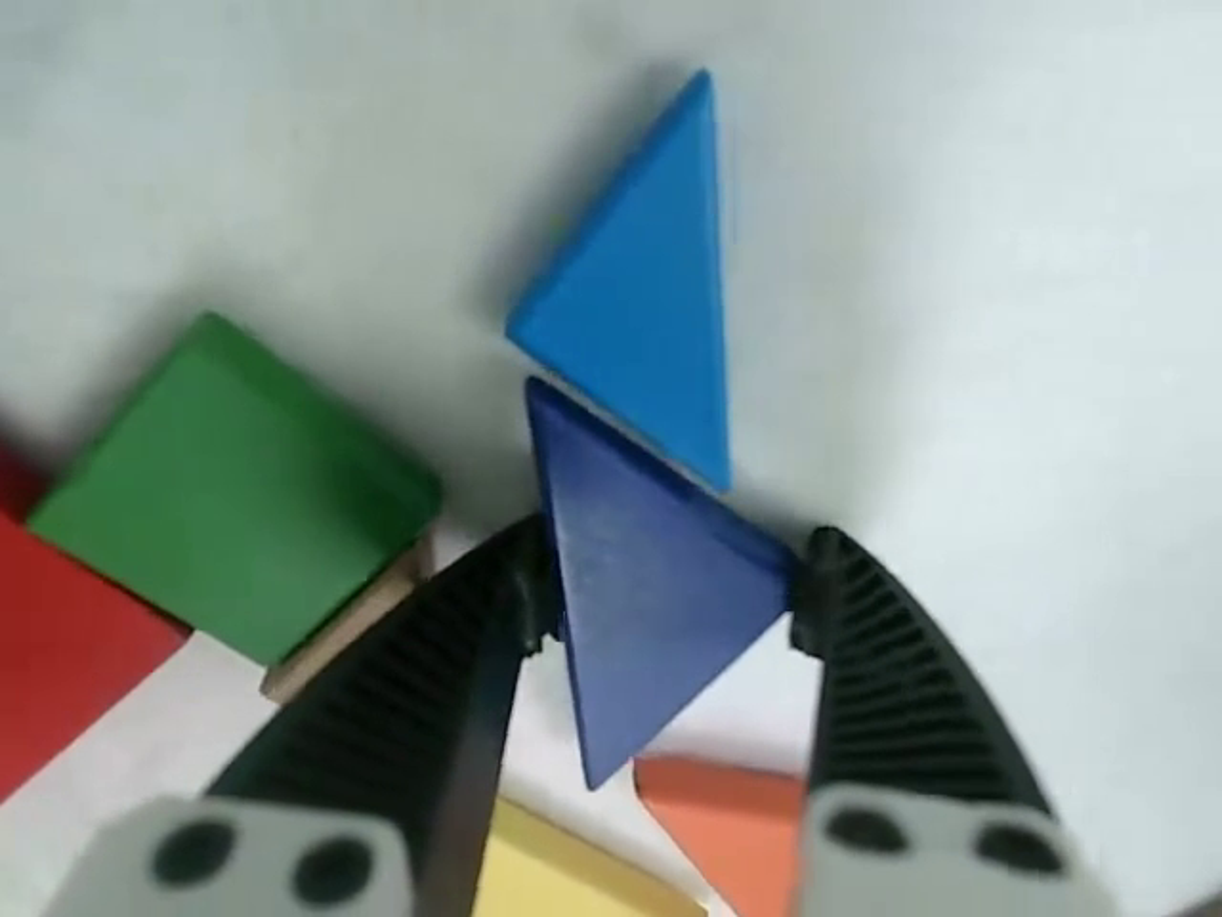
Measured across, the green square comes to 3.5 centimeters.
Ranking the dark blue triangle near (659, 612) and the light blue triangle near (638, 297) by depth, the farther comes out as the dark blue triangle.
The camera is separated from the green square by 10.4 centimeters.
